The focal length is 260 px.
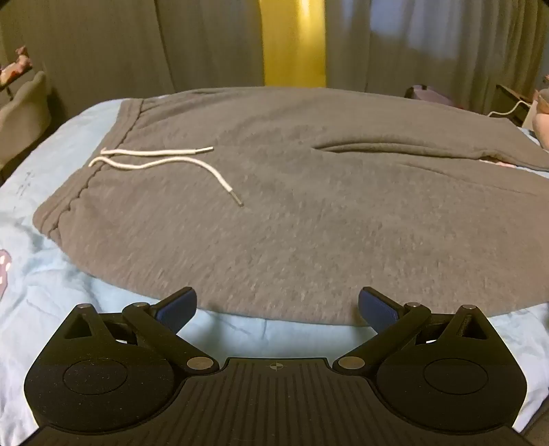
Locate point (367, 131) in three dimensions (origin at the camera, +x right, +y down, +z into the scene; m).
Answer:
(0.117, -0.124, 0.299)

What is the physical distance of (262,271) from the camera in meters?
0.195

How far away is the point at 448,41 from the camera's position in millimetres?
757

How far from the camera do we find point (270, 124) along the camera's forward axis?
33.2 cm

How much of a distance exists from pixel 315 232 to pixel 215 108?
0.285m

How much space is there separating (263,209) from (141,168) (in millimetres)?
166

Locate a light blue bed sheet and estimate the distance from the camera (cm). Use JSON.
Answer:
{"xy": [68, 285], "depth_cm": 18.4}

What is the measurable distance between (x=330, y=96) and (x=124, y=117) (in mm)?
367

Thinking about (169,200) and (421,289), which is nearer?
(421,289)

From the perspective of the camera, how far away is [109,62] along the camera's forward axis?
0.816 metres

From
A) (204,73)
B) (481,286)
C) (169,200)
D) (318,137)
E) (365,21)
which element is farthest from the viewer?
(204,73)

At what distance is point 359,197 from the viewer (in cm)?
24.7

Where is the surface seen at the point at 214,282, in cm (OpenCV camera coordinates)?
(-4.6, 4.1, 18.9)

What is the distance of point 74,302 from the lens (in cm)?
17.5

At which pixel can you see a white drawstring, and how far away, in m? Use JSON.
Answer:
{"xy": [165, 160], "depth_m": 0.283}

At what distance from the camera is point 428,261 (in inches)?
7.73

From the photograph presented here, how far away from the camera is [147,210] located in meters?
0.236

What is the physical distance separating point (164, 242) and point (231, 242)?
0.061 m

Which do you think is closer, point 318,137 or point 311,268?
point 311,268
